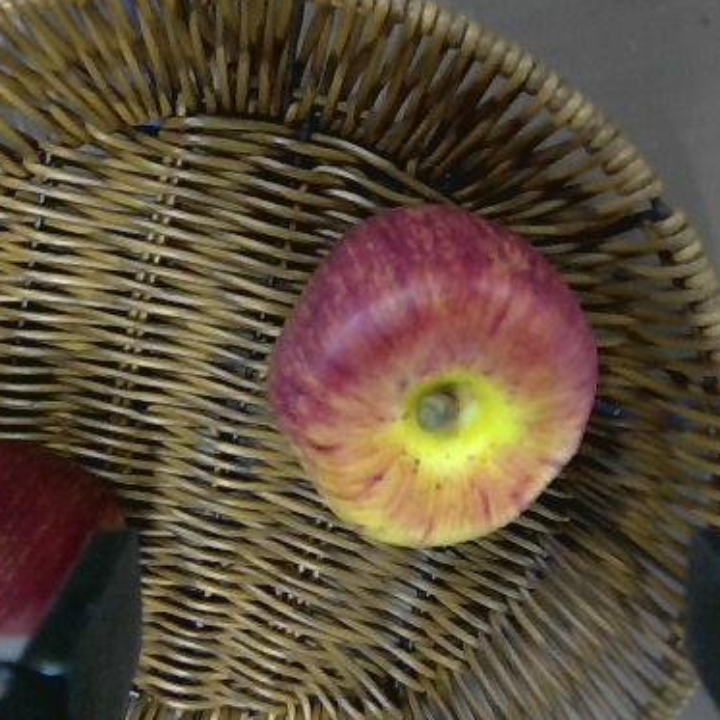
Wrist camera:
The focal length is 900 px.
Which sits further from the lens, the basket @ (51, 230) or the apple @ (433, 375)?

Checking the apple @ (433, 375) against the basket @ (51, 230), the farther from the camera turns out to be the basket.

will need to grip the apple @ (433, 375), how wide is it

The real-world width of the apple @ (433, 375) is close to 2.6 inches.

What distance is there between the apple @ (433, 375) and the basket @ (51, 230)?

In the real scene, the apple @ (433, 375) and the basket @ (51, 230) are separated by 4.4 inches, point to point.

